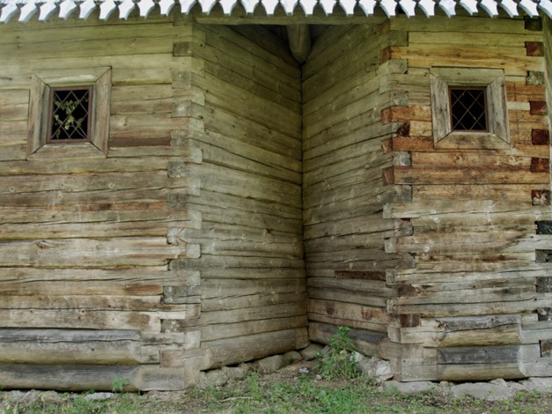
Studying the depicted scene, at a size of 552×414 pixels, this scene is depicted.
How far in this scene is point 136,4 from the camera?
18.6 ft

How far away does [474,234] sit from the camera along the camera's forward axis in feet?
20.0

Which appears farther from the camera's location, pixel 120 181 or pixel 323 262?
pixel 323 262

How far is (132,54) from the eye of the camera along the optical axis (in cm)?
632

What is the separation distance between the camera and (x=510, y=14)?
220 inches

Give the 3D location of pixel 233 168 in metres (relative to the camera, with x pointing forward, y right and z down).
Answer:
(6.73, -0.53, -0.49)

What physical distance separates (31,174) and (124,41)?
1.91 metres

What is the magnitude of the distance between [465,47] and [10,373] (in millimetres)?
6486

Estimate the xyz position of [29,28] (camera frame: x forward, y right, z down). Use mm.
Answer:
(6488, -2992, -2166)

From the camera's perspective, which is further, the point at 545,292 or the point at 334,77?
the point at 334,77

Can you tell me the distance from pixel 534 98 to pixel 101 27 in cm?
535

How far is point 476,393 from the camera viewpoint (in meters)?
5.74

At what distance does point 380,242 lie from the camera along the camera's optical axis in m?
6.29

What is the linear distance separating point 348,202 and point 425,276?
1.46 meters

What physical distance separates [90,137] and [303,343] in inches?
154

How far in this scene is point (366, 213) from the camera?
656 cm

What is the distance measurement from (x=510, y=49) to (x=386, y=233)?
9.13ft

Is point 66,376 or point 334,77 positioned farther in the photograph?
point 334,77

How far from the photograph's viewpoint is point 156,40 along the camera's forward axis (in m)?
6.32

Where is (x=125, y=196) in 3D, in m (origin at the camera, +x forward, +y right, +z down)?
(6.09, -1.71, -0.12)

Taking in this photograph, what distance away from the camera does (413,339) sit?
5909mm
